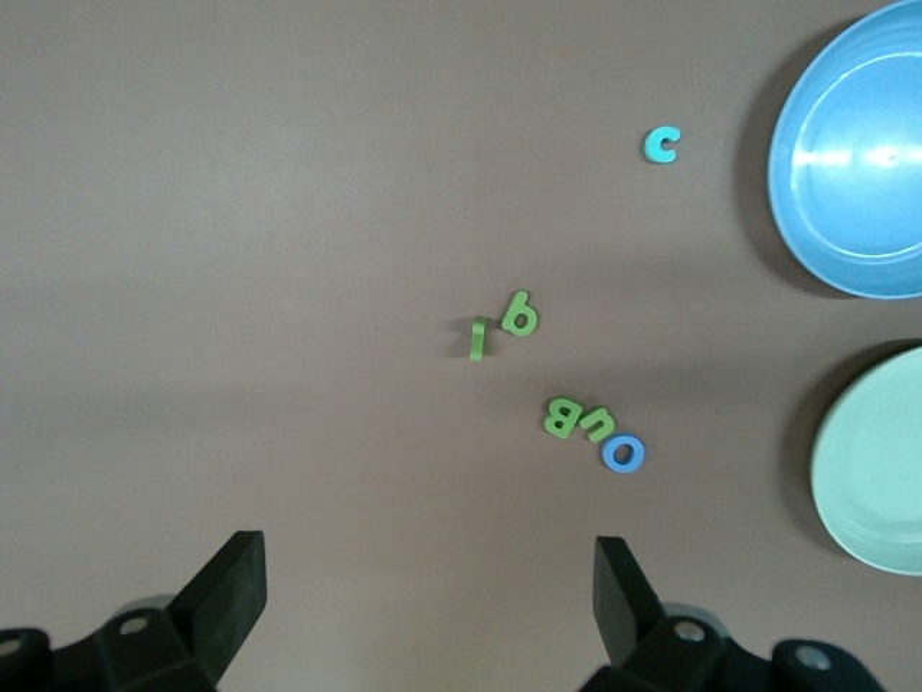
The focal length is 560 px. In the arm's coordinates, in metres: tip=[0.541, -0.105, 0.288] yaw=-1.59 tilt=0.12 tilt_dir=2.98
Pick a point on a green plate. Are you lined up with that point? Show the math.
Green plate: at (869, 440)
Where the gripper would land: (458, 358)
Error right in the image: about 0.334 m
Error up in the image: about -0.075 m
Image right, in the arm's axes = (cos(yaw), sin(yaw)) = (cos(-1.59), sin(-1.59)) = (-0.019, -1.000)
Image up, in the arm's axes = (-sin(yaw), cos(yaw)) = (1.000, -0.019)
Move = error right * image right + error up * image up = 0.334 * (-0.019, -1.000) + (-0.075) * (1.000, -0.019) = (-0.081, -0.333) m
Goal = tip + move = (0.541, -0.105) + (-0.081, -0.333) = (0.460, -0.438) m
Distance to move = sqrt((-0.081)^2 + (-0.333)^2) = 0.343 m
Lined up (within 0.02 m)? 0.343 >= 0.02, so no
